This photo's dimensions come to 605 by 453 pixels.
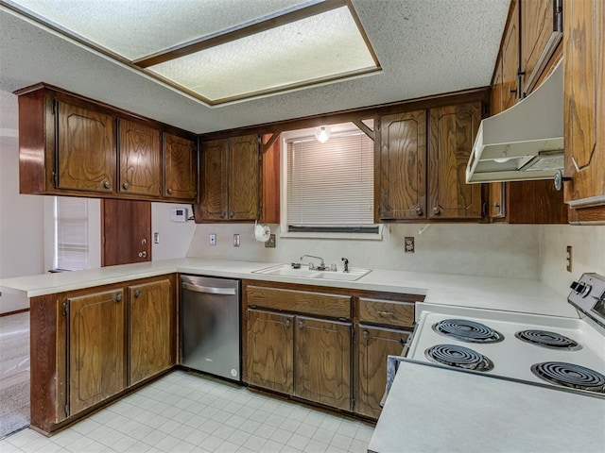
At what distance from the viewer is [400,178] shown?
7.45ft

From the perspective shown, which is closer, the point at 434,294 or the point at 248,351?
the point at 434,294

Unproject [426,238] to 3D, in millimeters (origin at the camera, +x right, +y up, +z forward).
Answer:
(984, -93, 2467)

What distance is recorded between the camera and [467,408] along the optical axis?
0.74m

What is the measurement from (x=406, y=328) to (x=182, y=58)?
2065mm

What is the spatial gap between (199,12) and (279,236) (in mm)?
1975

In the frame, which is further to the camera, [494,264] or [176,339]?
[176,339]

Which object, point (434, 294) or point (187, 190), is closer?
point (434, 294)

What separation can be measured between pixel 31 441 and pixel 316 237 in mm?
2337

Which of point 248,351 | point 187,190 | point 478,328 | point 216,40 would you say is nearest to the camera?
point 478,328

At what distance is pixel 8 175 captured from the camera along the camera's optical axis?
4.40 metres

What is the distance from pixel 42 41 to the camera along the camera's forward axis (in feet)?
4.95

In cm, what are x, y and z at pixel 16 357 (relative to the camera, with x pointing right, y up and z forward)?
(-276, -127, 301)

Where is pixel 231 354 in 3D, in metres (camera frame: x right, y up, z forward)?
(-0.57, -1.02, 2.49)

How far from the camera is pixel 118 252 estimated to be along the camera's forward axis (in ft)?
13.9

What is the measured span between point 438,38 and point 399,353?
175 cm

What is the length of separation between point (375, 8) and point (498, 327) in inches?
56.9

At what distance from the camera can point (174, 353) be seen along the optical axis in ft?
8.90

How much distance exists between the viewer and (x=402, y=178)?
227 cm

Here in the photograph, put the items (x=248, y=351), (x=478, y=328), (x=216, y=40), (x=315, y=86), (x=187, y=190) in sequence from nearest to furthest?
(x=478, y=328) < (x=216, y=40) < (x=315, y=86) < (x=248, y=351) < (x=187, y=190)

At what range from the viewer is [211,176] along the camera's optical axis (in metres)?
3.06

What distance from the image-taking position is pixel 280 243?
303cm

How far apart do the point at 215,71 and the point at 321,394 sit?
2.24 metres
